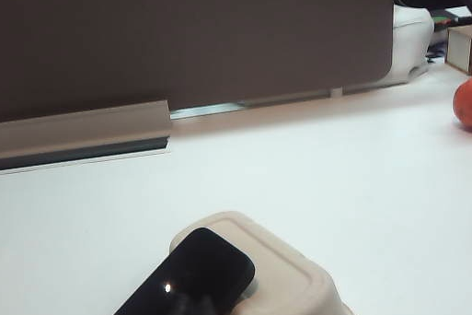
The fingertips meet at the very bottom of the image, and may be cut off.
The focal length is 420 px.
- What advance is still needed to bring the fingertips level with the upturned beige tray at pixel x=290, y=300? Tell me briefly.
- 5.6 inches forward.
- Is the upturned beige tray to the gripper's left or to its right? Tell me briefly.
- Right!
